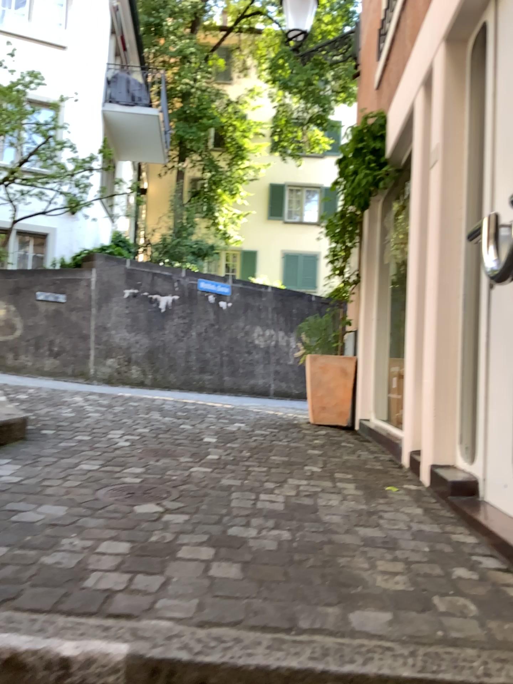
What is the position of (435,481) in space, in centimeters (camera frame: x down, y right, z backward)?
(60, 76, -241)

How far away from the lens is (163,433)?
11.6 feet

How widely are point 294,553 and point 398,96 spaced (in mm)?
3035

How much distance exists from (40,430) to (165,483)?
52.6 inches

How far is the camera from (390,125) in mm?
3789

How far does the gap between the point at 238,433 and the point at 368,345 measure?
176 centimetres

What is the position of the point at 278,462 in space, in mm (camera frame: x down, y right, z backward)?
(612, 101, -2824)

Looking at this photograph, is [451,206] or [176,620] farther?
[451,206]

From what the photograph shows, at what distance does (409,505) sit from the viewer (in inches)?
84.4

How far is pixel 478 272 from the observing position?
2326mm

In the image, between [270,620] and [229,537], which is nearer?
[270,620]

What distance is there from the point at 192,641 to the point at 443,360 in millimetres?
1835

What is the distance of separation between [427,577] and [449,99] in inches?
82.1

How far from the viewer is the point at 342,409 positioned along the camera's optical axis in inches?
196

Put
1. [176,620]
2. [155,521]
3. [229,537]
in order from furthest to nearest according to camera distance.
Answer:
[155,521]
[229,537]
[176,620]

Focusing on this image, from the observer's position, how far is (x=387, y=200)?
188 inches

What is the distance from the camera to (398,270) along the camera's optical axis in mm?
4910

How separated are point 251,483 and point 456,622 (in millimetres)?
1232

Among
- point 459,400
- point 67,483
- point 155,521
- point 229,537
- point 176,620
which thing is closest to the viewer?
point 176,620

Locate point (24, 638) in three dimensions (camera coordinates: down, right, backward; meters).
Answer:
(0.56, -0.44, -1.06)

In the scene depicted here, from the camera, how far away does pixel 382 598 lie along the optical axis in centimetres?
129

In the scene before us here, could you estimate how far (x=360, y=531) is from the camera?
177cm

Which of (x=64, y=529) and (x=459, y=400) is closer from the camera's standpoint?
(x=64, y=529)
